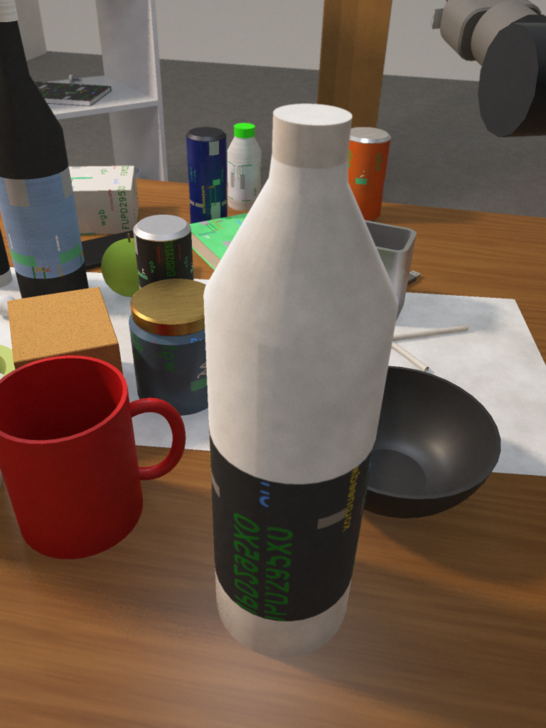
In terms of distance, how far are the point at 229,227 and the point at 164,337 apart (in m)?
0.364

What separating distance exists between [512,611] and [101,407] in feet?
1.056

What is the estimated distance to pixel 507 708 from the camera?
1.196 ft

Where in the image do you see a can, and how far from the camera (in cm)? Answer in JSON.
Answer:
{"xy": [368, 168], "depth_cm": 87.3}

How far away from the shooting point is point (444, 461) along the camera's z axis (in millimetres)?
510

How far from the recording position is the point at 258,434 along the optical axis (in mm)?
280

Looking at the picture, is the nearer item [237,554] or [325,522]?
[325,522]

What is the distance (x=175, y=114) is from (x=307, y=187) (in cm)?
367.5

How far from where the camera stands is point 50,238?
2.150ft

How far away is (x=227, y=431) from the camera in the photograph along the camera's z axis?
0.960 feet

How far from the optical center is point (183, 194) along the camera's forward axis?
3.265ft

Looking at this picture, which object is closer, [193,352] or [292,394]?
[292,394]

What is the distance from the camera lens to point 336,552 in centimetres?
33.7

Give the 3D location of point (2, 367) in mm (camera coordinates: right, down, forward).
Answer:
(-260, 3, 598)

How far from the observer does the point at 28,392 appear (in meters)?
0.444

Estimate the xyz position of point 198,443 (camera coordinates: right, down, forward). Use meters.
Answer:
(-0.064, 0.069, 0.535)

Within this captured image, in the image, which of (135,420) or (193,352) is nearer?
(193,352)

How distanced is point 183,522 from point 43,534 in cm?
9.9
